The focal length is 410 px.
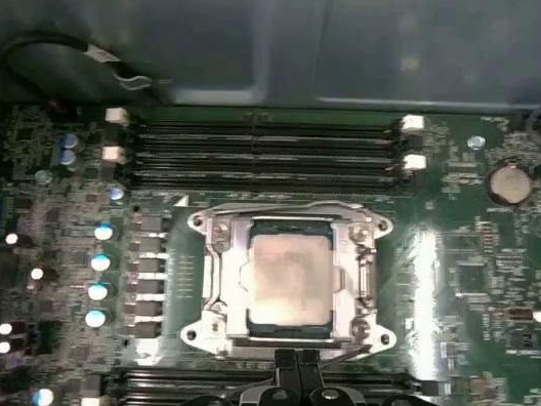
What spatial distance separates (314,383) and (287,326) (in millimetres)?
67

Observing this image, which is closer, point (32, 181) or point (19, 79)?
point (19, 79)

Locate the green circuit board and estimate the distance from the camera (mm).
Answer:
(429, 258), 204 mm

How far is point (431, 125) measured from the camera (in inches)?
8.61

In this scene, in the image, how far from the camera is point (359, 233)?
0.200m

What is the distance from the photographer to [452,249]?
0.674 feet

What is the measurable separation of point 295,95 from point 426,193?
0.085 meters

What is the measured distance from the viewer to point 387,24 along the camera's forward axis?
15.3 cm

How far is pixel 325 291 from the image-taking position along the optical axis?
19.3 centimetres

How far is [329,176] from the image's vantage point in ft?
0.696

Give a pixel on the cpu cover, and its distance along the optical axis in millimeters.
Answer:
(361,268), 197 millimeters

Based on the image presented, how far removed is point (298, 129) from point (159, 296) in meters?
0.110

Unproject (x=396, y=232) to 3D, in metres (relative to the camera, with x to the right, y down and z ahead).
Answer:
(0.064, 0.015, 0.207)

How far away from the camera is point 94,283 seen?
0.653 ft

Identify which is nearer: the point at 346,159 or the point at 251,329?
the point at 251,329

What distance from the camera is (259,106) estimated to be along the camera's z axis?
0.221m

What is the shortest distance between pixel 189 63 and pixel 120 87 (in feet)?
0.139

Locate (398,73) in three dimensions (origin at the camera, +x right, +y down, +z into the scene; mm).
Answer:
(59, -60, 187)
